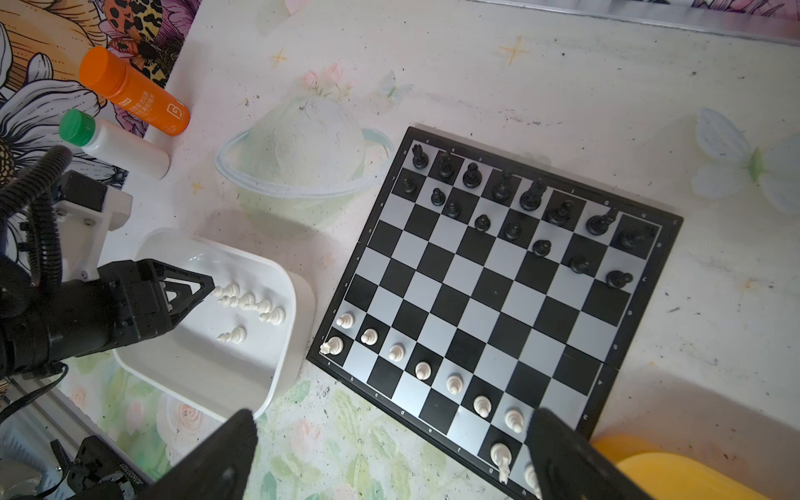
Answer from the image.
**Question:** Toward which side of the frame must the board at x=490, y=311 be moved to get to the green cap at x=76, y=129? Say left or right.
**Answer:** left

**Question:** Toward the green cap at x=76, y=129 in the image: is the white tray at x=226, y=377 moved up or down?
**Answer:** up

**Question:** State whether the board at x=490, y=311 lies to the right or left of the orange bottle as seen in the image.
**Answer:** right

